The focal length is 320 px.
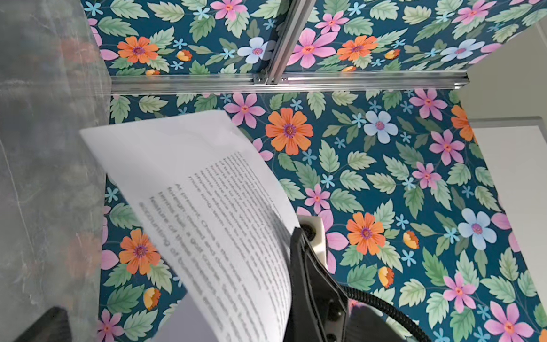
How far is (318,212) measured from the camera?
30.32 inches

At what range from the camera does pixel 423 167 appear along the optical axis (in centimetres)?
89.5

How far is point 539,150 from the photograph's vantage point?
112.9 cm

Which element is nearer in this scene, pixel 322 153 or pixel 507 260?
pixel 322 153

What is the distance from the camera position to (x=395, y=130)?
2.996 ft

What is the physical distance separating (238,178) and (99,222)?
482mm

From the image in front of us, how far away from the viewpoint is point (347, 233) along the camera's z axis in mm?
776

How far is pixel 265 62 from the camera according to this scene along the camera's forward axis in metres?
0.764

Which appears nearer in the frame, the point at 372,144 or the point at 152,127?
the point at 152,127

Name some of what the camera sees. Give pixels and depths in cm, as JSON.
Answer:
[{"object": "rectangular paper", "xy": [234, 250], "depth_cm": 14.6}]

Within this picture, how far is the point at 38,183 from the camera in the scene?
318mm

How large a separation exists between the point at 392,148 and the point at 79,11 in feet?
2.548

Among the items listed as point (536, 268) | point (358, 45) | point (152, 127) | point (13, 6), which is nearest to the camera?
point (152, 127)

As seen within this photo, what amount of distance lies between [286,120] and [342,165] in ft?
0.569

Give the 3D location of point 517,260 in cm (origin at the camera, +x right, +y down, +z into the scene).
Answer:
(56.7, 19.2, 89.1)

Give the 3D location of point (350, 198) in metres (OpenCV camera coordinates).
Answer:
(0.175, 0.060, 0.806)

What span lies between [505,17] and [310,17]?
440mm

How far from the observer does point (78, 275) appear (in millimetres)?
441
